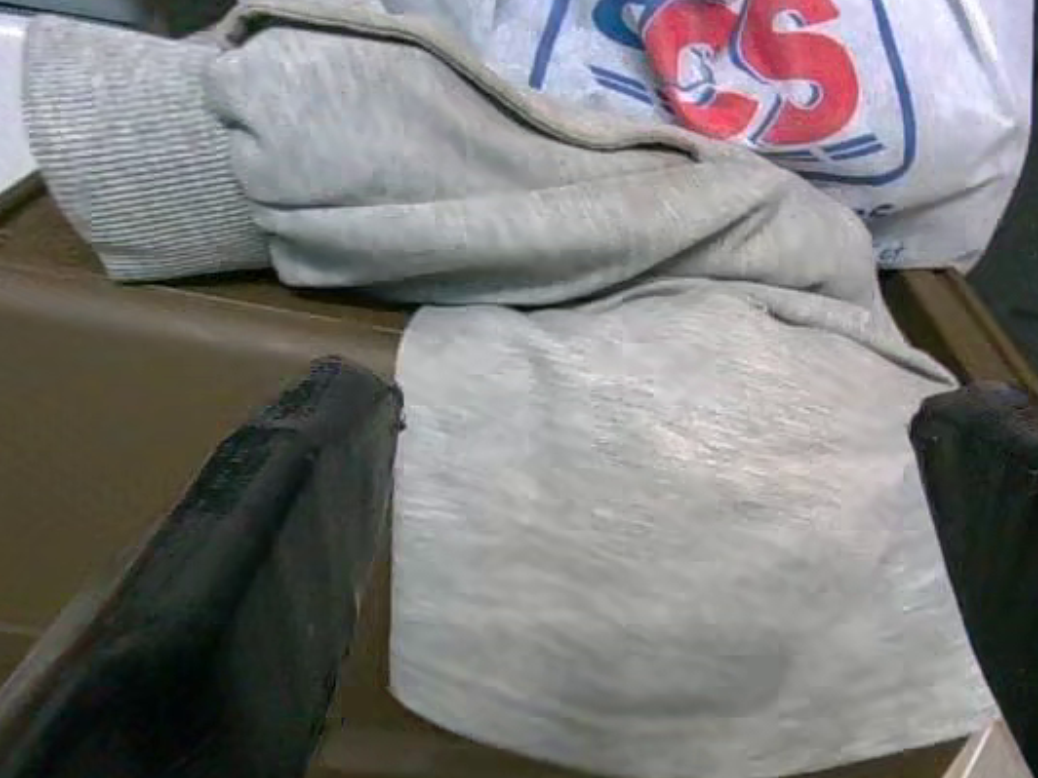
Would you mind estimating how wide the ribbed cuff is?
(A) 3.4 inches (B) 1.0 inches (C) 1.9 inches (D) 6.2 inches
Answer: C
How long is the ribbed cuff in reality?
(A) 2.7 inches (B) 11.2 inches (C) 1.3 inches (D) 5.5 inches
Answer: A
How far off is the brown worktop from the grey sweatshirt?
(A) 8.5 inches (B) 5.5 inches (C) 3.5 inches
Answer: B
